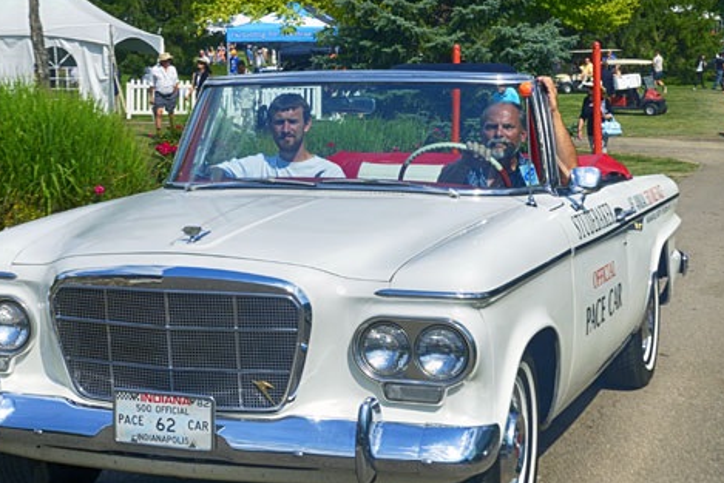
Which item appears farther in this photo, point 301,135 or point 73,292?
point 301,135

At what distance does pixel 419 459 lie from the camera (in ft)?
14.6

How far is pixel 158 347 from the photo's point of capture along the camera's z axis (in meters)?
4.75

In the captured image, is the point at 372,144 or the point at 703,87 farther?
the point at 703,87

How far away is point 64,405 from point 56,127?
619 centimetres

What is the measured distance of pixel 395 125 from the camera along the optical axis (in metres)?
6.20

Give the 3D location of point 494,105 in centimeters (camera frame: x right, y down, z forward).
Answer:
(59, -61, 614)

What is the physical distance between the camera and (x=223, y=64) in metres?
39.3

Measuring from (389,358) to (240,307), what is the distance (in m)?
0.54

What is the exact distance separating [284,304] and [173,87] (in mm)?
25290

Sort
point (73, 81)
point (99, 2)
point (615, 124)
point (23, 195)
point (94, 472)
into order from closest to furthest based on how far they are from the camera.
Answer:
point (94, 472) < point (615, 124) < point (23, 195) < point (73, 81) < point (99, 2)

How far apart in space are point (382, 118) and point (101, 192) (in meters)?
4.71

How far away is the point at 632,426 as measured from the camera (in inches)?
275

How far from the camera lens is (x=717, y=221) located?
1642 centimetres

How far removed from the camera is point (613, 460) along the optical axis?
20.9 feet

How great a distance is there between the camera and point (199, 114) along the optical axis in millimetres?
6533

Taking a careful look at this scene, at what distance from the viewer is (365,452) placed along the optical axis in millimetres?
4491

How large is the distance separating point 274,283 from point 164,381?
56cm

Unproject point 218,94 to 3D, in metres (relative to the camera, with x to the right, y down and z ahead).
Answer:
(-0.69, -0.71, 6.54)

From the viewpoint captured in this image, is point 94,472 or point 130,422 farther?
point 94,472

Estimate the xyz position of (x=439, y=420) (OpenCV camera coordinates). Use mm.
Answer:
(251, 591, 4593)

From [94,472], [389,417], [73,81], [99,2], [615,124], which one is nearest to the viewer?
[389,417]

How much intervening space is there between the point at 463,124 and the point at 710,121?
35.0 metres
